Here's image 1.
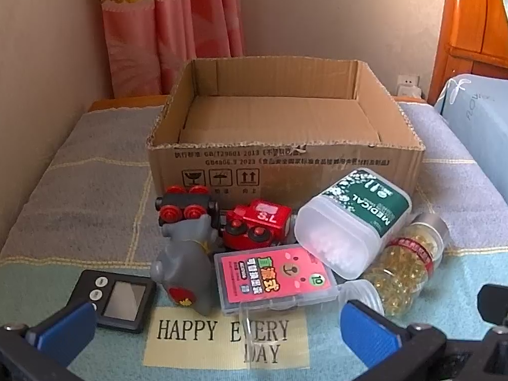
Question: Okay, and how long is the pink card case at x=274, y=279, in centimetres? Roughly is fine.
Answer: 9 centimetres

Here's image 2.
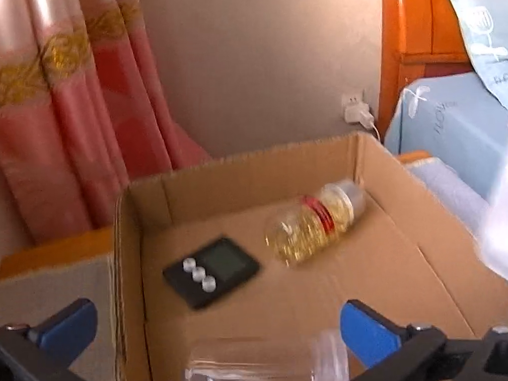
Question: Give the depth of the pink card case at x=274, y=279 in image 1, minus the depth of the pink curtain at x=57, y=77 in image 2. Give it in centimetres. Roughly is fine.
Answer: -11 centimetres

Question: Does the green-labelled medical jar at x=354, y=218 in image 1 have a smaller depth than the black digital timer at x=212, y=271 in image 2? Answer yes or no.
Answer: Yes

